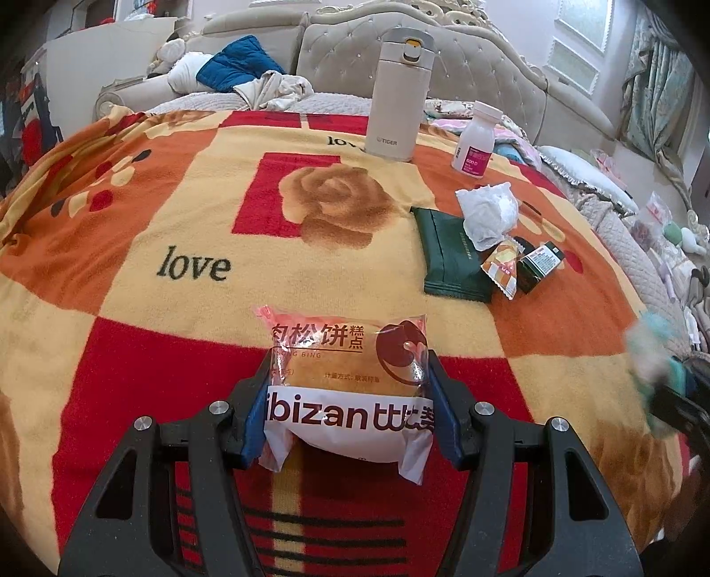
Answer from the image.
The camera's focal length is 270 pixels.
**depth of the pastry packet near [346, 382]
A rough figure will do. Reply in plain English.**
The distance from the camera to the pastry packet near [346, 382] comes out to 4 inches.

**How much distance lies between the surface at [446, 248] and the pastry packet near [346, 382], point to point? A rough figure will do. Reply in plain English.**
Measured in 3D, the distance from the surface at [446, 248] to the pastry packet near [346, 382] is 5 inches.

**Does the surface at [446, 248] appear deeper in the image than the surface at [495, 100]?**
No.

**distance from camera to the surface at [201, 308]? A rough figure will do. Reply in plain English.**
By my estimate, the surface at [201, 308] is 5 inches from the camera.

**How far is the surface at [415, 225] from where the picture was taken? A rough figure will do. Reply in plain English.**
The camera sees the surface at [415, 225] at a depth of 9 inches.

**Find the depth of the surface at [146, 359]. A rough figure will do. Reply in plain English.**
The surface at [146, 359] has a depth from the camera of 4 inches.

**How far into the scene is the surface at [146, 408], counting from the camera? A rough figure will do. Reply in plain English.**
The estimated depth of the surface at [146, 408] from the camera is 4 inches.

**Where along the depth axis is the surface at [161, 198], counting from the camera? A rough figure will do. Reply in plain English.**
The scene depth at the surface at [161, 198] is 8 inches.

